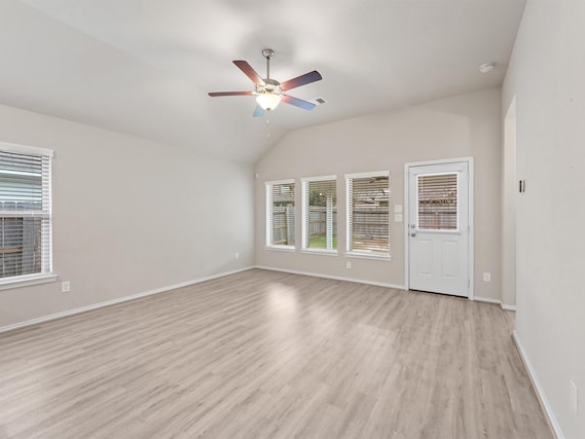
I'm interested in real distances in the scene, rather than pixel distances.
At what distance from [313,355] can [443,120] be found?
13.1 ft

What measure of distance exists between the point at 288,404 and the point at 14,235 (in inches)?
149

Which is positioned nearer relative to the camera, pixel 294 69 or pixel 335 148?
pixel 294 69

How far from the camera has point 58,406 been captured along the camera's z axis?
1925 mm

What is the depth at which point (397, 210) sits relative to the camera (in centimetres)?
478

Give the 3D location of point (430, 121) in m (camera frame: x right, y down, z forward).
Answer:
(2.23, -1.58, 4.46)

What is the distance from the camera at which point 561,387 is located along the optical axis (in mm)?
1552

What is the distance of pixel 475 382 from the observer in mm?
2146

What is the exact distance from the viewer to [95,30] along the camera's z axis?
106 inches

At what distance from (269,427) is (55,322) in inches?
130

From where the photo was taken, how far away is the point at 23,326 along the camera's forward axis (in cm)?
330

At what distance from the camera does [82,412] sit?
6.12 feet

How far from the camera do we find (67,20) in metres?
2.54

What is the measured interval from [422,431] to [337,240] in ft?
13.0

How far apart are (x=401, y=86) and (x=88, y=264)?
511 centimetres

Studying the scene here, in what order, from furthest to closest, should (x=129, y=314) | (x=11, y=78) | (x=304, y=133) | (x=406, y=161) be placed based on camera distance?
1. (x=304, y=133)
2. (x=406, y=161)
3. (x=129, y=314)
4. (x=11, y=78)

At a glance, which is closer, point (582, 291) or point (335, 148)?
point (582, 291)

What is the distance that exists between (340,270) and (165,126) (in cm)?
403

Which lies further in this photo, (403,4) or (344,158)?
(344,158)

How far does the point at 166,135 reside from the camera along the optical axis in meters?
4.64

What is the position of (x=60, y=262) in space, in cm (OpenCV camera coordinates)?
(-304, 57, 362)

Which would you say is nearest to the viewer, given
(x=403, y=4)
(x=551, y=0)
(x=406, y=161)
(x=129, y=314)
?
(x=551, y=0)

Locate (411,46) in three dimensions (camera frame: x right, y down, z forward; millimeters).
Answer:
(1290, -1868, 2976)
